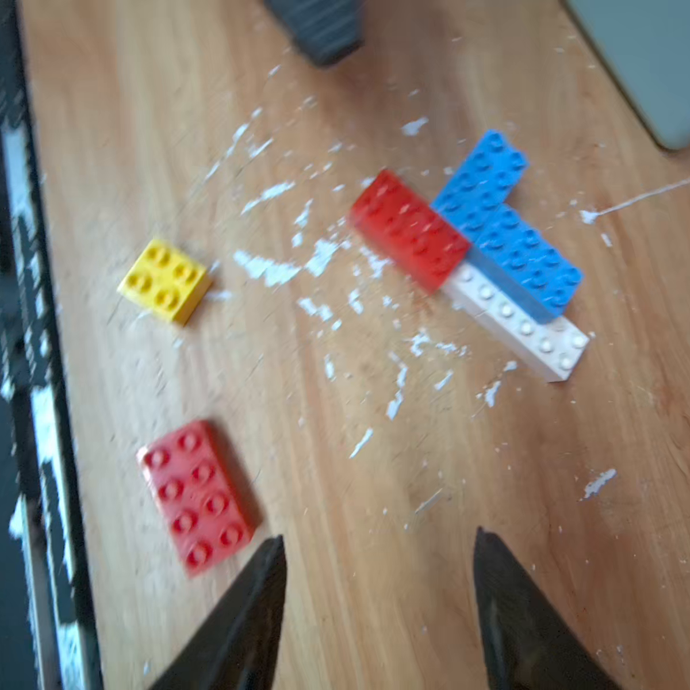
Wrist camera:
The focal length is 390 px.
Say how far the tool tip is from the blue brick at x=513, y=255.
It measures 183 mm.
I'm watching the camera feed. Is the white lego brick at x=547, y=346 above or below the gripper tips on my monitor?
In the photo, the white lego brick at x=547, y=346 is above the gripper tips.
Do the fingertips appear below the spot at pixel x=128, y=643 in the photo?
No.
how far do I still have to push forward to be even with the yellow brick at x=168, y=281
Around 133 mm forward.
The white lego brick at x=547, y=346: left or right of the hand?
The answer is right.
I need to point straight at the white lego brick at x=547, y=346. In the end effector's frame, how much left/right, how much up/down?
To line the gripper up with the white lego brick at x=547, y=346 in its own frame, it should move 103 mm to the right and 25 mm down.
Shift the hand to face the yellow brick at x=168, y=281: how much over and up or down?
Go 115 mm to the left and 21 mm up.
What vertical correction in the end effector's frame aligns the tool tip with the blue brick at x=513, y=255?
The gripper's vertical error to the blue brick at x=513, y=255, expressed in its own frame, is 26 mm up.
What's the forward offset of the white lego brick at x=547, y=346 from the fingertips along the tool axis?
I'd say 154 mm.
